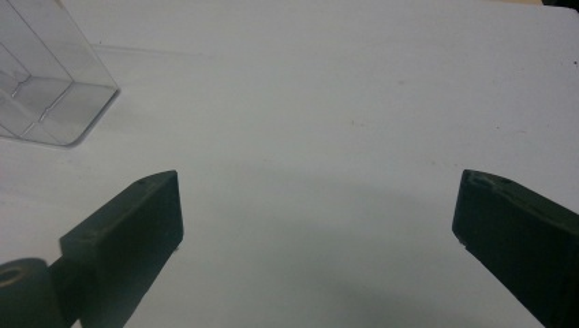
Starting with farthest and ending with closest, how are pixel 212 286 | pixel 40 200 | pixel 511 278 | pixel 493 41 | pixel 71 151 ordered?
pixel 493 41 > pixel 71 151 > pixel 40 200 > pixel 212 286 > pixel 511 278

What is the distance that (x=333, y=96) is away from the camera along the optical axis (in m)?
0.205

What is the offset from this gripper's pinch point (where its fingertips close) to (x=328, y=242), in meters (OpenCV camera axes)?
(0.011, 0.032, 0.034)

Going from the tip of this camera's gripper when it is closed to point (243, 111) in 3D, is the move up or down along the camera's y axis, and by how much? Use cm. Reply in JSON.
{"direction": "up", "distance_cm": 4.2}

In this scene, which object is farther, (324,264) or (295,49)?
(295,49)

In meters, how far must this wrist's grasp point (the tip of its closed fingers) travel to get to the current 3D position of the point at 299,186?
0.054

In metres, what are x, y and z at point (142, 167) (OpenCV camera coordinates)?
(-0.090, 0.002, 0.182)

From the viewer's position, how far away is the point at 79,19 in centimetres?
29.4

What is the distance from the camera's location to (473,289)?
0.428ft

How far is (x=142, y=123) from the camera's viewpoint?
0.666 ft

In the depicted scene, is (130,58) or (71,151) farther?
(130,58)

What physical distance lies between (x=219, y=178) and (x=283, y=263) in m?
0.062

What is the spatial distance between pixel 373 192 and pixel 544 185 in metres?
0.090

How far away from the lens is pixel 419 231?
0.482 ft

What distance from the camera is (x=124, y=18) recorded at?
288 mm

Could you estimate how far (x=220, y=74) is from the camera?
227mm

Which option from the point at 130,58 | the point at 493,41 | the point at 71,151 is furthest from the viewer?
the point at 130,58

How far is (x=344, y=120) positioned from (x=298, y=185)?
0.056m

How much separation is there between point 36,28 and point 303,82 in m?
0.172

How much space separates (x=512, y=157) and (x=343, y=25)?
16.5 cm

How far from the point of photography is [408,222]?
0.150 meters

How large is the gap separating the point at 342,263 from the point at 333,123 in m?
0.089

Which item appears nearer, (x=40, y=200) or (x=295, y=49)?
(x=40, y=200)

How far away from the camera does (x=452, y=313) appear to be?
0.411 ft

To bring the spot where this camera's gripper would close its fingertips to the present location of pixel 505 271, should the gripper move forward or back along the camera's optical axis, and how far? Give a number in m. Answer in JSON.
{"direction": "back", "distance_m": 0.037}

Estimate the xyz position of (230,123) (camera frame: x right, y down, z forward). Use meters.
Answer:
(-0.039, -0.026, 0.197)

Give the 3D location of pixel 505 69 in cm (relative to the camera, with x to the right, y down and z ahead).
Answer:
(15.5, -6.7, 21.0)
